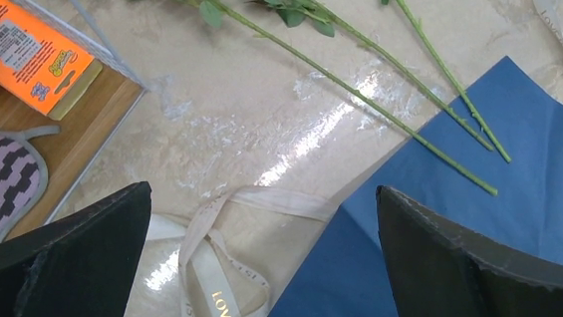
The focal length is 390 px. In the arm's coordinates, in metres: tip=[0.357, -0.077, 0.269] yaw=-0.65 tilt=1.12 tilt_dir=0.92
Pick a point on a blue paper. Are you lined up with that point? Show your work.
Blue paper: pixel (335, 315)
Going straight down, the gripper lands at: (272, 222)
Error right in the image ≈ 0.042 m
Error up in the image ≈ -0.066 m
Image right, in the arm's axes = (cos(yaw), sin(yaw)) = (cos(-0.65), sin(-0.65)) = (0.796, -0.605)
Image up, in the arm's axes = (-sin(yaw), cos(yaw)) = (0.605, 0.796)
Move = error right * image right + error up * image up = 0.042 * (0.796, -0.605) + (-0.066) * (0.605, 0.796) = (-0.006, -0.078) m
New position = tip + move = (0.357, -0.077) + (-0.006, -0.078) = (0.351, -0.155) m
Length of the move = sqrt((-0.006)^2 + (-0.078)^2) = 0.078 m
Lined up (within 0.02 m)? 0.078 >= 0.02, so no
